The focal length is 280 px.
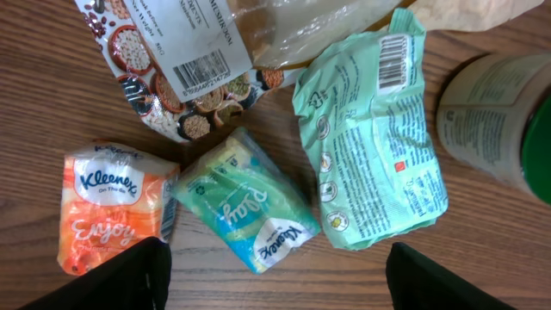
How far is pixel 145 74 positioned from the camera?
0.131 m

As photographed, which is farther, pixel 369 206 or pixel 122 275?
pixel 369 206

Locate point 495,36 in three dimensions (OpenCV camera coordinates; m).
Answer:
(0.126, -0.068, 0.159)

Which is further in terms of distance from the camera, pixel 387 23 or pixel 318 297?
pixel 318 297

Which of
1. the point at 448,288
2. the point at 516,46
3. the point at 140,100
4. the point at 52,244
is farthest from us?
the point at 52,244

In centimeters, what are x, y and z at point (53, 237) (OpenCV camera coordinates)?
(-14.6, 5.4, 18.2)

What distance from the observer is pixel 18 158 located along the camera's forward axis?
16.4 centimetres

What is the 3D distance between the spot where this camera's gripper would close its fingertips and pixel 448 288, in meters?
0.051

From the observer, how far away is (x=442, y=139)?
16.8 cm

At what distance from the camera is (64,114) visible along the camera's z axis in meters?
0.158

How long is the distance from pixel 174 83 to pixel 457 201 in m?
0.195

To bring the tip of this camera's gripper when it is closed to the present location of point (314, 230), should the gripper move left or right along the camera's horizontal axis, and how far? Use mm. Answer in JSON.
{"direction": "right", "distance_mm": 23}

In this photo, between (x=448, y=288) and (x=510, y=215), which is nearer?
(x=448, y=288)

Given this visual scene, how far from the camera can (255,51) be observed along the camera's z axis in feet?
0.435

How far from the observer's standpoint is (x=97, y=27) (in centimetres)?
11.9

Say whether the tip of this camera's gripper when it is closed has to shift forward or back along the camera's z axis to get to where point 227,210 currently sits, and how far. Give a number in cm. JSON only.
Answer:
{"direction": "forward", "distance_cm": 5.7}

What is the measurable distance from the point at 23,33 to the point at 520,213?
1.078 ft

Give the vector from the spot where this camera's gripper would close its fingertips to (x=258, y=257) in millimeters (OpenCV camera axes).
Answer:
(-9, 26, 68)

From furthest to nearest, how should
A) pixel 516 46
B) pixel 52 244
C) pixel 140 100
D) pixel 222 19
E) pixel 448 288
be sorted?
pixel 52 244, pixel 516 46, pixel 140 100, pixel 222 19, pixel 448 288

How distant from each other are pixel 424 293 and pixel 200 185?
0.109 meters

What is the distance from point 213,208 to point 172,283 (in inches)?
3.55

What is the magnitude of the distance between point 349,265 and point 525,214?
0.433ft

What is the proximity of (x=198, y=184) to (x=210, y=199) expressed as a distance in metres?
0.010

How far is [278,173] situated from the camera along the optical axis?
0.160 m

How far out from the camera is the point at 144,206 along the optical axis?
0.499 ft

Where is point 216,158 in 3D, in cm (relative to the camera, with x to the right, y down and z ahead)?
(-3.1, 0.2, 14.4)

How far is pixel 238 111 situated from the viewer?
0.154 m
